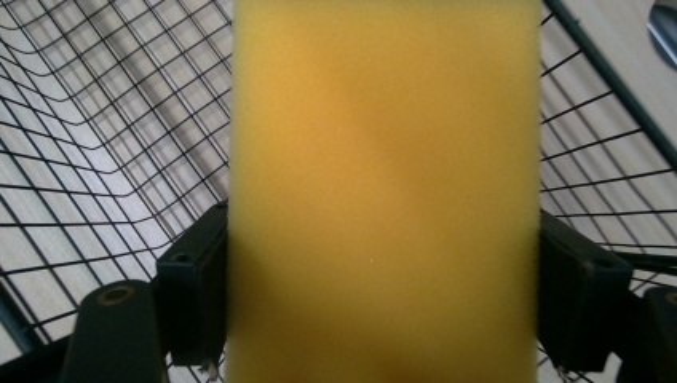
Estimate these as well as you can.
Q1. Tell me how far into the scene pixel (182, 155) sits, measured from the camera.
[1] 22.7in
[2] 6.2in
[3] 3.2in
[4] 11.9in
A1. 2

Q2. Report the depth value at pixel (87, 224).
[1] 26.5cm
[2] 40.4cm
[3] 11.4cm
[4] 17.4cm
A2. 3

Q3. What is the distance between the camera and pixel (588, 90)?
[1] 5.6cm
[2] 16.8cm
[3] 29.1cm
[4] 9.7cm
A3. 2

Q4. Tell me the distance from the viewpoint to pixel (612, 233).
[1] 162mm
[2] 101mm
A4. 1

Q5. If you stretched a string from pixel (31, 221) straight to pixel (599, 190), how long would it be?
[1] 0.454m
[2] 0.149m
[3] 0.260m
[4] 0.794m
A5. 3

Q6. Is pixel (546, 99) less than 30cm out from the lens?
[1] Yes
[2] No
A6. 1

